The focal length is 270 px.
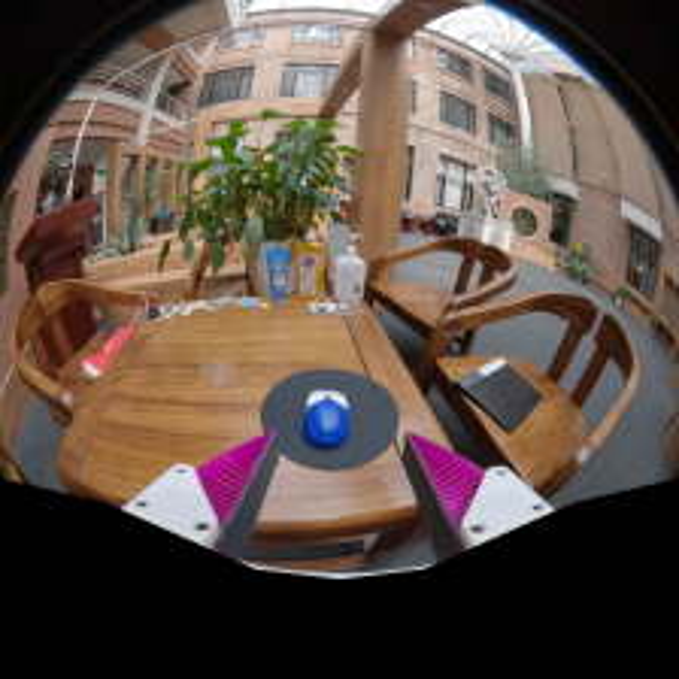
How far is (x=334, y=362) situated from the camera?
0.525m

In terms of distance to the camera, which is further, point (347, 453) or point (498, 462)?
point (498, 462)

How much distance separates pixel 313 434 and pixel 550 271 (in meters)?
7.852

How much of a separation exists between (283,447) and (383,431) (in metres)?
0.146

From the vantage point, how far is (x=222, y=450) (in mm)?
320

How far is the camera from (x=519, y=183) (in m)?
5.886

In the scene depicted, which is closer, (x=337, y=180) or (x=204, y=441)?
(x=204, y=441)

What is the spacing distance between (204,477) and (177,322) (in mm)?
654

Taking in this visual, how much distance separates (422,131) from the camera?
578.0 centimetres

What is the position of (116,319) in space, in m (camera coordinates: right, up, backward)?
(-1.882, 0.159, -1.618)

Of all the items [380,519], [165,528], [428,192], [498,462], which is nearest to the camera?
[165,528]

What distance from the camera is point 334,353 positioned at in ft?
1.813

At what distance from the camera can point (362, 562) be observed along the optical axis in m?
0.506

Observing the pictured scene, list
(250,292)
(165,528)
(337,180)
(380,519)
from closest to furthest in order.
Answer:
(165,528) → (380,519) → (337,180) → (250,292)

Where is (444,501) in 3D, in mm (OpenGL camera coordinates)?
(41, -65, -84)

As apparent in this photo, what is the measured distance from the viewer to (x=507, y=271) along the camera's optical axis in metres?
1.060

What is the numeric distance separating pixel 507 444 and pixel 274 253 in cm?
79.7

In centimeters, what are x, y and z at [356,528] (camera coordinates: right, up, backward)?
(1.9, -22.7, -25.6)

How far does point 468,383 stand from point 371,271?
0.908 metres

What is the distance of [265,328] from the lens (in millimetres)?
618

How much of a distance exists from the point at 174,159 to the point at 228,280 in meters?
6.765

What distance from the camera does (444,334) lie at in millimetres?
836

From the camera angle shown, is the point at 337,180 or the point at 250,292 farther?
the point at 250,292
